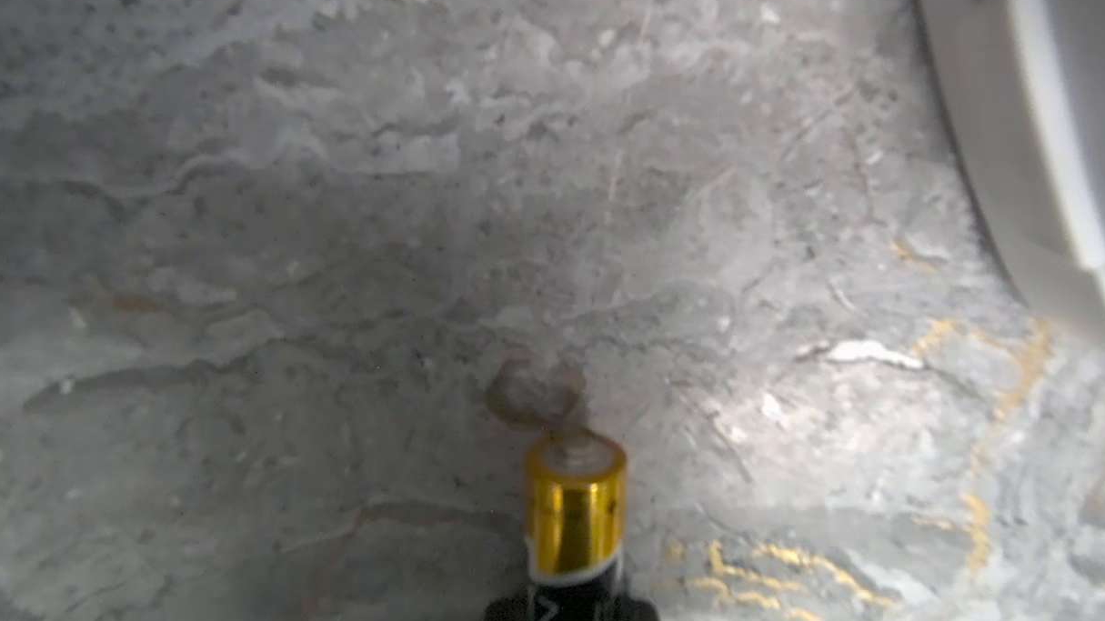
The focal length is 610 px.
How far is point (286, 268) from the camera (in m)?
0.085
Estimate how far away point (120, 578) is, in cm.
9.6
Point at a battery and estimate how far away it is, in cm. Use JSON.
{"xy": [577, 466], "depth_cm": 8.3}
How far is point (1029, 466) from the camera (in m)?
0.097
